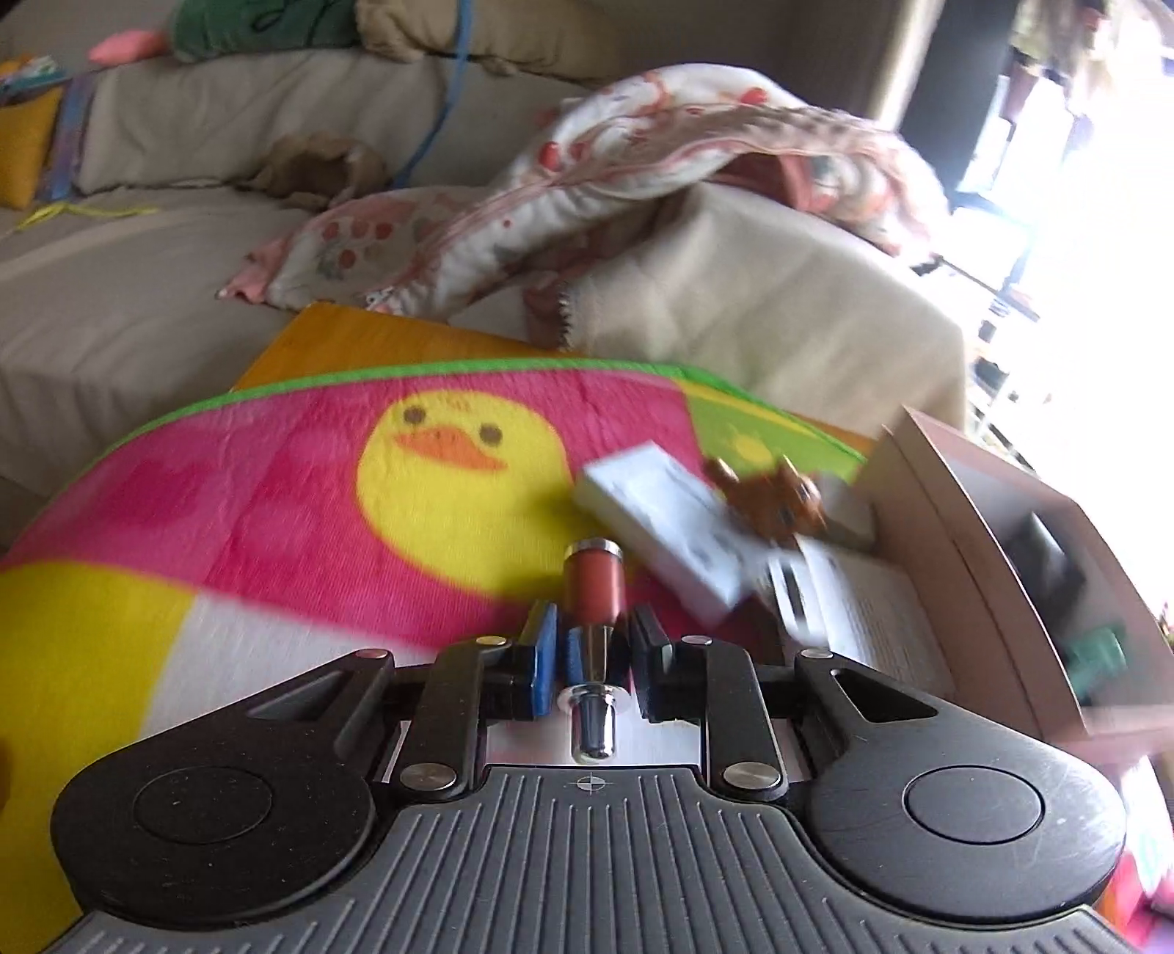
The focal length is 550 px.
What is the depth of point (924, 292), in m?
0.344
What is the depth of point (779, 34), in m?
0.689
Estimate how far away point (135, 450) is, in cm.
17.2
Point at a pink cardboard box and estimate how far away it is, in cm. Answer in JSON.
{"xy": [943, 494], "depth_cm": 20.9}
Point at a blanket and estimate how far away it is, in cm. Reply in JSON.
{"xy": [263, 534], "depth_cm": 15.6}
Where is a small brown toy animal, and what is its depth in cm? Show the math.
Pixel: (780, 505)
Opposite edges: (741, 519), (794, 468)
Apparent size = sqrt((794 - 741)^2 + (519 - 468)^2) = 74 px
True size: about 2.9 cm
Depth = focal length * true size / apparent size = 550 * 2.9 / 74 = 21.6 cm
